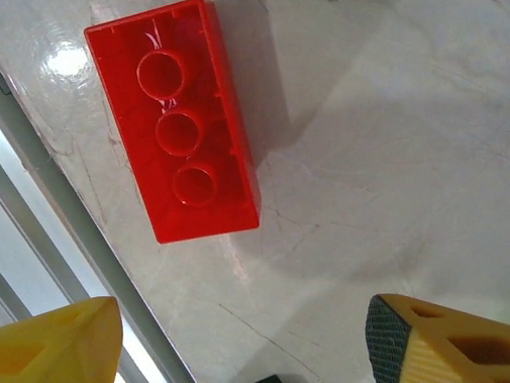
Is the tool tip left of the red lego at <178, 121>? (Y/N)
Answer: N
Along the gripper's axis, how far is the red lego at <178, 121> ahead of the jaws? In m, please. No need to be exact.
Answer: 0.04 m
